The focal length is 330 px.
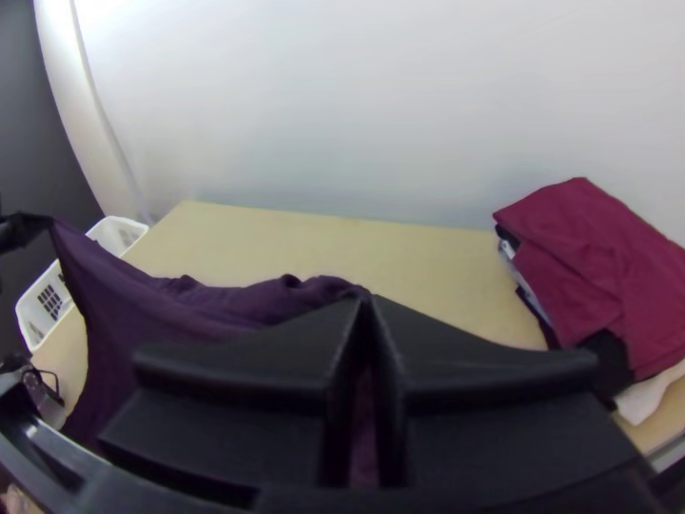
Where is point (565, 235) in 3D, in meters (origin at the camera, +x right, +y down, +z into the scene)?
(0.266, -0.019, 0.326)

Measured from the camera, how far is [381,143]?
0.59 meters

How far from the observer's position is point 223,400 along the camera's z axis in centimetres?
4.1

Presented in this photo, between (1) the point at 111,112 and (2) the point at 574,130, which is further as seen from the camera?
(1) the point at 111,112

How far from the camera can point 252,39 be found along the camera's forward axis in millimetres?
536

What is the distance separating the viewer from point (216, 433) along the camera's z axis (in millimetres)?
37

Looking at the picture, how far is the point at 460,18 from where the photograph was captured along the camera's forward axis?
378mm

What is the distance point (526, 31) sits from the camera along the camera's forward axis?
347 mm

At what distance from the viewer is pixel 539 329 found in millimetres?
378

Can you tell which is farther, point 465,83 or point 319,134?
point 319,134

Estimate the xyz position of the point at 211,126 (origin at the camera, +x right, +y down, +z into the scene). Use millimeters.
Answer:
(-342, -323, 741)

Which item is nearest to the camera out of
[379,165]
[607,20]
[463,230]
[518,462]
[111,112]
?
[518,462]

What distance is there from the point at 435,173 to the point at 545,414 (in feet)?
1.97

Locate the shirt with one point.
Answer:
(168, 313)

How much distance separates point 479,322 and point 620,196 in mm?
383

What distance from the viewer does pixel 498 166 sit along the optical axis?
0.53 meters

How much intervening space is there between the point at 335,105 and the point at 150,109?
635 millimetres

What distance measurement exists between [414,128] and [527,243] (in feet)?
1.00
